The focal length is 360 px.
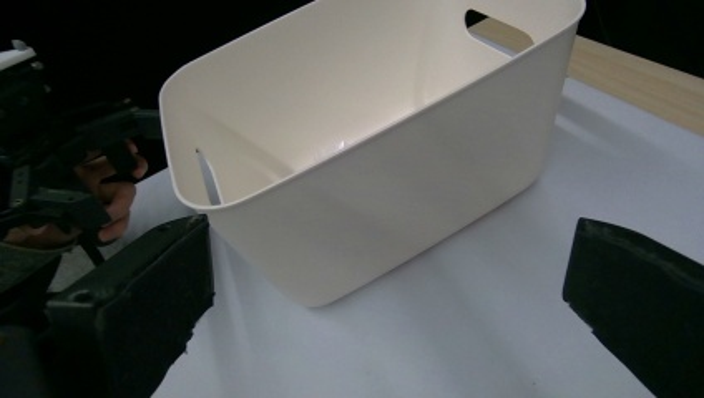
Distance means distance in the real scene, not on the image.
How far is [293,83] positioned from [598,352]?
0.310 metres

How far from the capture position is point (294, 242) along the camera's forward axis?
0.210 metres

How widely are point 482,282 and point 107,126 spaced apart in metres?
0.317

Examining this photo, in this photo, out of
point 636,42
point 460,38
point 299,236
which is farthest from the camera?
point 636,42

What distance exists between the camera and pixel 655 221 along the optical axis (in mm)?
260

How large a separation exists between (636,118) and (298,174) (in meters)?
0.323

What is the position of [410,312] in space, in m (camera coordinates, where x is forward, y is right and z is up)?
(0.266, 0.044, -0.084)

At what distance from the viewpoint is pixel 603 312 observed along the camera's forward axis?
7.1 cm

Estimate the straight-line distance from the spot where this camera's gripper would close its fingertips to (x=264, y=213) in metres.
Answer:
0.087

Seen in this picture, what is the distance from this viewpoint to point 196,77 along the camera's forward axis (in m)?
0.289

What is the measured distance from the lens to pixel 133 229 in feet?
1.319

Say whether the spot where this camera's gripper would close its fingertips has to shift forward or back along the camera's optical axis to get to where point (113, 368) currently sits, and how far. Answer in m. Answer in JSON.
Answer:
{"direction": "back", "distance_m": 0.058}

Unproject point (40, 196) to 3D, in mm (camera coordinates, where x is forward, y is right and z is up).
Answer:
(217, -189, 1)

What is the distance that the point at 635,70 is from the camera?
387 millimetres

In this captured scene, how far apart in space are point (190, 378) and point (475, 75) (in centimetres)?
35.8

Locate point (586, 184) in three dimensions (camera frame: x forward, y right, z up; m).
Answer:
(0.293, 0.192, 0.011)

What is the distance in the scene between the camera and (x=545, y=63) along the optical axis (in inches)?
7.97

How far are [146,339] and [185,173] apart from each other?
6.83 inches

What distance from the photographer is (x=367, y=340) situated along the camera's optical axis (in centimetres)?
26.2

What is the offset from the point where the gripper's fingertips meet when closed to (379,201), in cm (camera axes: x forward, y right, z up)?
(10.4, 0.8, 0.5)

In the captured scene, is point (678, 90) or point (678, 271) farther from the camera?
point (678, 90)

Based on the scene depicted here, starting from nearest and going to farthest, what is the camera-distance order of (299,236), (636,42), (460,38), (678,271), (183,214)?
(678,271)
(299,236)
(460,38)
(183,214)
(636,42)

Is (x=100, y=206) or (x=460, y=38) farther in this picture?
(x=460, y=38)

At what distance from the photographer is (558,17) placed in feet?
0.757

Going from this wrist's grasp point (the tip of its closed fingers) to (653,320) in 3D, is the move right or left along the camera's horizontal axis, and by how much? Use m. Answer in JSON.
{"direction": "right", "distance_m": 0.042}

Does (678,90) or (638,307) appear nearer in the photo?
(638,307)

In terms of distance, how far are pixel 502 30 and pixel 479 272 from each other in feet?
1.151
